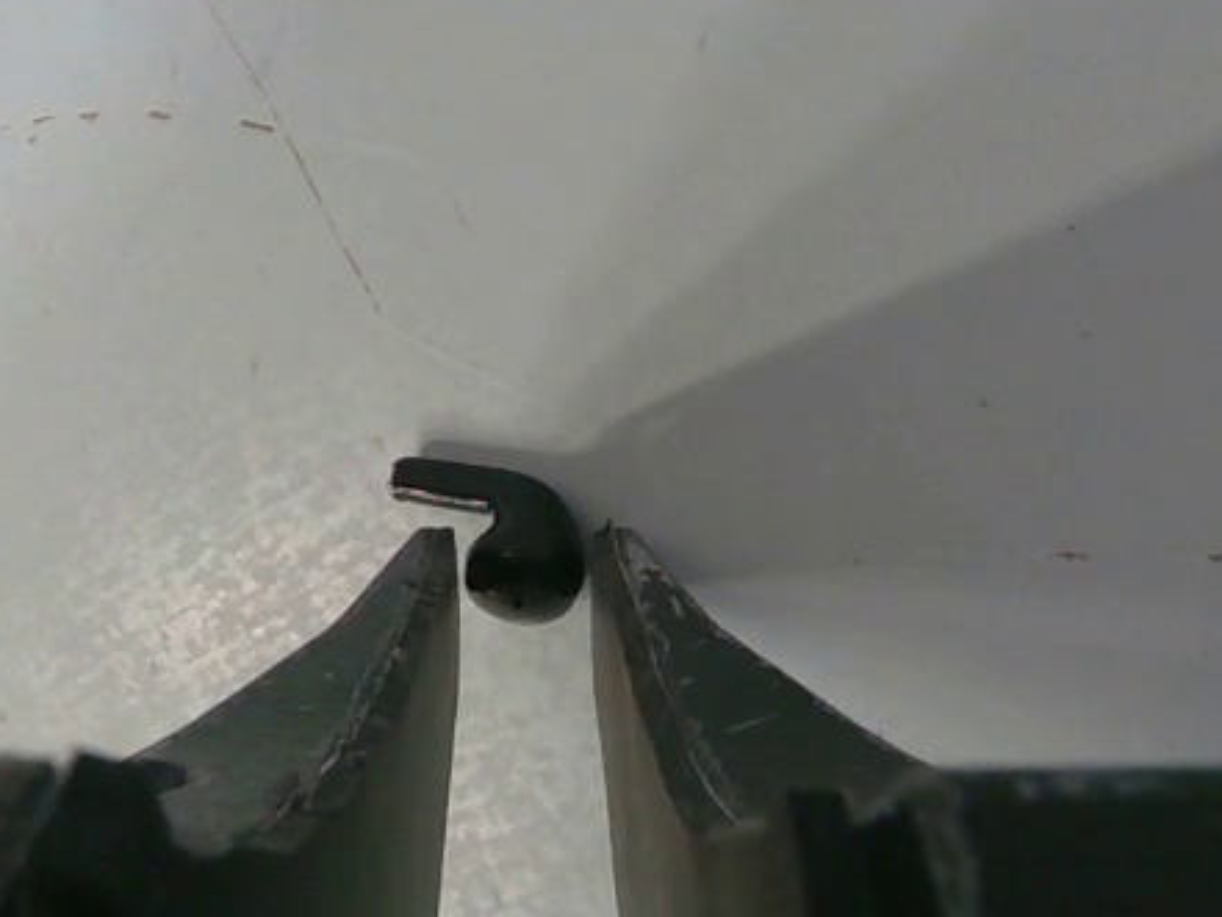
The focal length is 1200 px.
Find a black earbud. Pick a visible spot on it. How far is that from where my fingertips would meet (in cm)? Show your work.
Where the fingertips would meet: pixel (526, 550), depth ≈ 14.9 cm
Black earbud: pixel (525, 566), depth ≈ 15.2 cm
Forward = object depth - fingertip depth = 15.2 - 14.9 = 0.3 cm
Right of the fingertips ≈ 0.0 cm
Down from the fingertips ≈ 0.2 cm
Distance = √(forward² + right² + down²) = √(0.3² + 0.0² + 0.2²) = 0.4 cm
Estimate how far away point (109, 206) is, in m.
0.185
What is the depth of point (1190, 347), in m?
0.111
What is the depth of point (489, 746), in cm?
17.2
